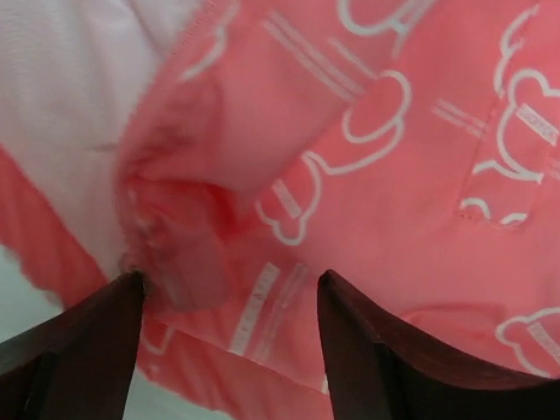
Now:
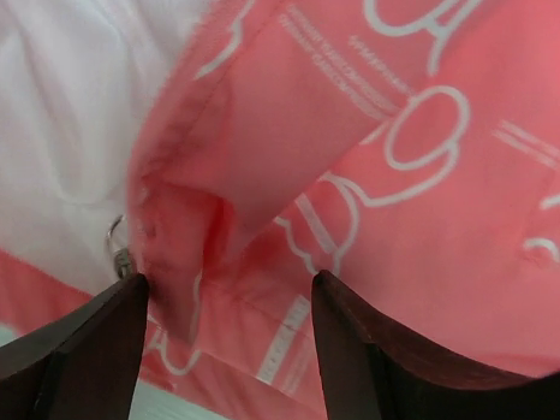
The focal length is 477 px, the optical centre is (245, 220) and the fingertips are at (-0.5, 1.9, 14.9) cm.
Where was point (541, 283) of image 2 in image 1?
[474, 237]
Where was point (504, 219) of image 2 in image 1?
[442, 183]
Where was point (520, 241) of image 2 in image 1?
[457, 201]
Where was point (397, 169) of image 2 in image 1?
[353, 142]
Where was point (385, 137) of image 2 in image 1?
[343, 116]
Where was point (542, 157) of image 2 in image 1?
[472, 129]
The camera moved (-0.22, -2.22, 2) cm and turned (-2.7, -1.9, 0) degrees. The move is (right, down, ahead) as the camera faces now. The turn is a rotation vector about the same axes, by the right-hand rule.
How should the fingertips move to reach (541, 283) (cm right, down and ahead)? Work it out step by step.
In image 1: (474, 237)
Lens distortion: small
With the camera's turn undone = (474, 237) rotated by (2.7, 1.9, 0) degrees = (494, 215)
Parallax in y = 215 - 283 = -68 px
Pixels from centre = 215 - 220 = -5 px
Depth = (focal length * move down - pixels from centre * move ahead) / parallax = (477 * (-2.22) - (-5) * 2) / (-68) = (-1058.94 - (-10)) / (-68) = -1048.94 / (-68) = 15.4 cm
Right of the camera ≈ 9.7 cm
Down from the camera ≈ 2.1 cm
Offset = (right, down, depth) - fingertips = (9.7, 2.1, 15.4) - (-0.5, 1.9, 14.9) = (10.2, 0.2, 0.5) cm
Would the fingertips close on that exact spot? no
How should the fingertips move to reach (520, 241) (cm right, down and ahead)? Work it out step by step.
In image 1: (457, 201)
Lens distortion: small
With the camera's turn undone = (457, 201) rotated by (2.7, 1.9, 0) degrees = (477, 178)
Parallax in y = 178 - 241 = -63 px
Pixels from centre = 178 - 220 = -42 px
Depth = (focal length * move down - pixels from centre * move ahead) / parallax = (477 * (-2.22) - (-42) * 2) / (-63) = (-1058.94 - (-84)) / (-63) = -974.94 / (-63) = 15.5 cm
Right of the camera ≈ 9.1 cm
Down from the camera ≈ 0.7 cm
Offset = (right, down, depth) - fingertips = (9.1, 0.7, 15.5) - (-0.5, 1.9, 14.9) = (9.6, -1.2, 0.6) cm
Would the fingertips close on that exact spot? no
